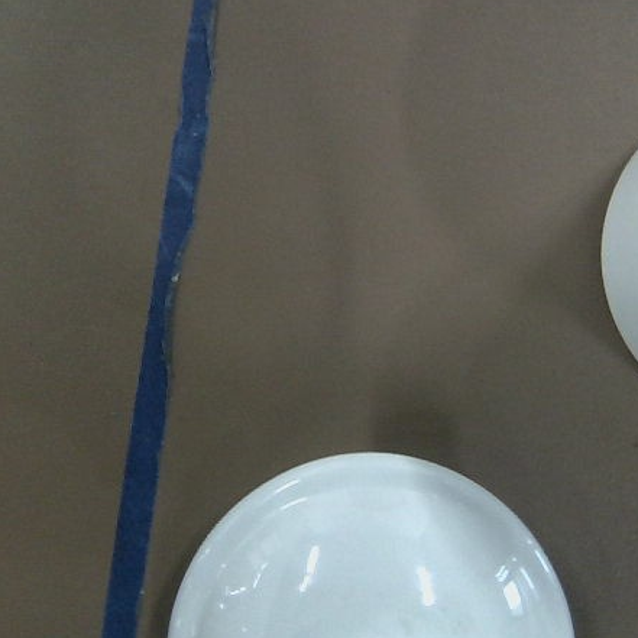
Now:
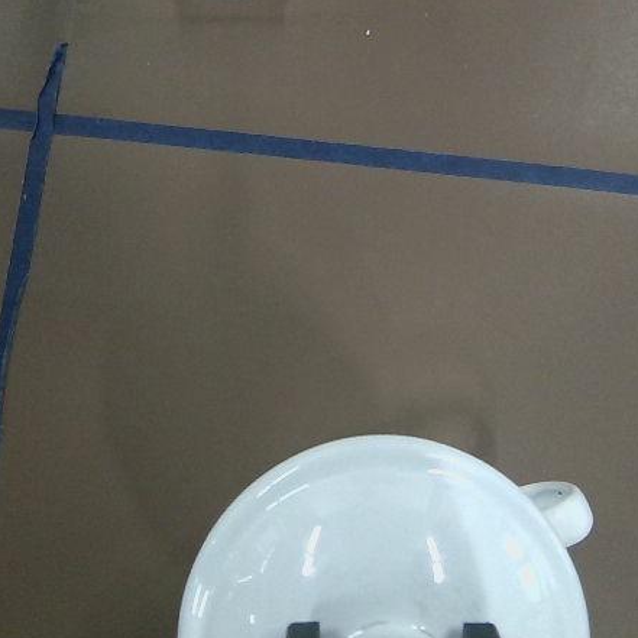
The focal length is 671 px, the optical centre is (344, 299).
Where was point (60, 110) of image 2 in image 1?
out of view
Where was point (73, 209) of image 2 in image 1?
out of view
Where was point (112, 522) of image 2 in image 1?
[388, 202]
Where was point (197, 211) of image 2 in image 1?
out of view
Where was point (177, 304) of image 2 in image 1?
out of view
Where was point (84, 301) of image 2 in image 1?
out of view
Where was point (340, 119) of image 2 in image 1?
out of view
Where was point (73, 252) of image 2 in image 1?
out of view
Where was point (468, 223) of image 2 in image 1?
out of view
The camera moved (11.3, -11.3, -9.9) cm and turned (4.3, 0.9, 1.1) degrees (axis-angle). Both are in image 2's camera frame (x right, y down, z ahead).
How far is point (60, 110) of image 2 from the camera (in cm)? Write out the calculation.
Same point in image 1: out of view, so can't triangulate
Depth by eye ≈ 31.8 cm
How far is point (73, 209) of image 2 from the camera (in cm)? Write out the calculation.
Same point in image 1: out of view, so can't triangulate
Depth by eye ≈ 31.3 cm
